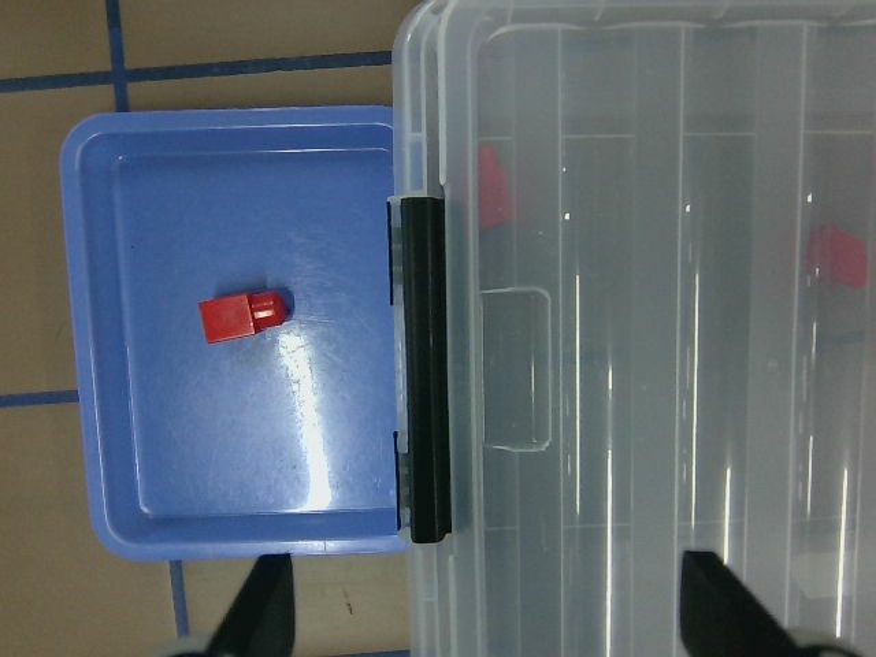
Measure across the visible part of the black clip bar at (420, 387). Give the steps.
True span: about 17.5 cm
Edges: (416, 197), (424, 542)
Span in the image = sqrt((424 - 416)^2 + (542 - 197)^2) = 345 px
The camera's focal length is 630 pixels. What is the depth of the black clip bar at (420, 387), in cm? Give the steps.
Depth = focal length * true span / span in the image = 630 * 17.5 / 345 = 32.0 cm
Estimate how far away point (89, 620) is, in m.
0.509
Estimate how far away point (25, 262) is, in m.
0.480
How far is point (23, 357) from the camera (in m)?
0.488
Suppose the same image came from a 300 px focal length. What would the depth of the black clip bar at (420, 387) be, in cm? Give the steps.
Depth = focal length * true span / span in the image = 300 * 17.5 / 345 = 15.2 cm
